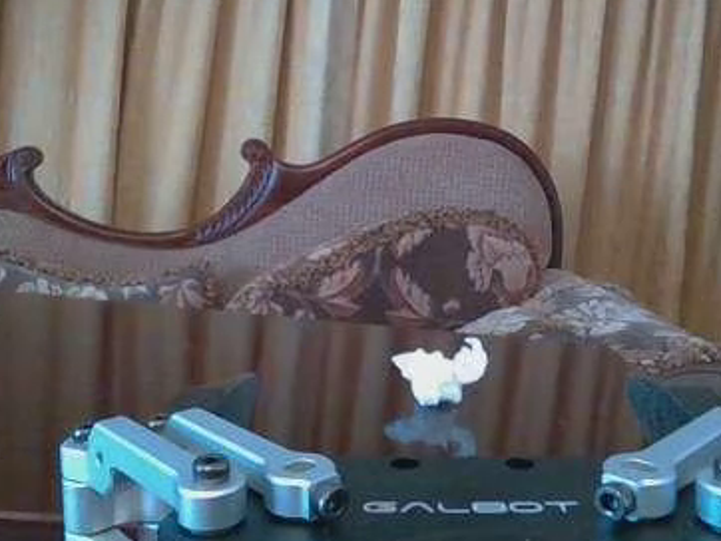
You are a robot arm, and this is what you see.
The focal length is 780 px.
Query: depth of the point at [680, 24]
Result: Around 2490 millimeters.
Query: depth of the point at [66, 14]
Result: Around 2413 millimeters.
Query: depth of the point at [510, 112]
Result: Around 2520 millimeters.
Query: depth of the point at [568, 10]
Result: Around 2465 millimeters.
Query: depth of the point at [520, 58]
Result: Around 2494 millimeters.
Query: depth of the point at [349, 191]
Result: Around 1958 millimeters.
